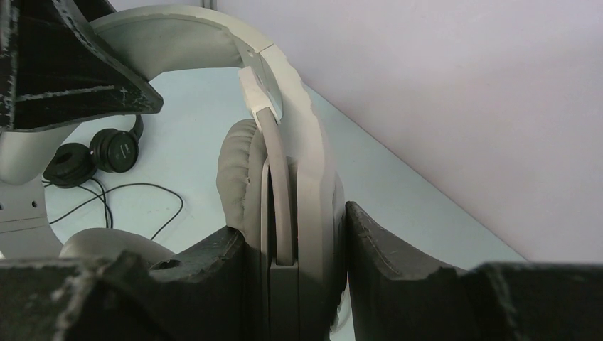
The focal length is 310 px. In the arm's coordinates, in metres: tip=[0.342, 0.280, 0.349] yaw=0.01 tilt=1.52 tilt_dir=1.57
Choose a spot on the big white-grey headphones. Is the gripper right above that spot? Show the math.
Big white-grey headphones: pixel (279, 184)
Where the gripper would land: (302, 207)
Gap right in the picture ≈ -0.016 m
Gap up in the picture ≈ -0.016 m (measured in the arm's xy plane; from this camera angle, the point appears above the landing spot)
Picture right, in the arm's axes = (cos(yaw), sin(yaw)) = (cos(0.01), sin(0.01)) = (1.000, 0.010)
Picture up, in the arm's axes = (-sin(yaw), cos(yaw)) = (-0.010, 1.000)
Move = gap right × picture right + gap up × picture up = -0.016 × (1.000, 0.010) + (-0.016) × (-0.010, 1.000) = (-0.016, -0.016) m
New position = tip + move = (0.342, 0.280) + (-0.016, -0.016) = (0.326, 0.264) m
Distance to move = √((-0.016)² + (-0.016)²) = 0.023 m
Lined up (within 0.02 m)? 0.023 ≥ 0.02, so no
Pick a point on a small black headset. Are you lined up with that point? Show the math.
Small black headset: pixel (109, 156)
Where the gripper would land: (302, 207)
Gap right in the picture ≈ -0.239 m
Gap up in the picture ≈ 0.211 m
Picture right, in the arm's axes = (cos(yaw), sin(yaw)) = (cos(0.01), sin(0.01)) = (1.000, 0.010)
Picture up, in the arm's axes = (-sin(yaw), cos(yaw)) = (-0.010, 1.000)
Move = gap right × picture right + gap up × picture up = -0.239 × (1.000, 0.010) + 0.211 × (-0.010, 1.000) = (-0.241, 0.209) m
New position = tip + move = (0.342, 0.280) + (-0.241, 0.209) = (0.101, 0.489) m
Distance to move = √((-0.241)² + 0.209²) = 0.319 m
Lined up (within 0.02 m)? 0.319 ≥ 0.02, so no
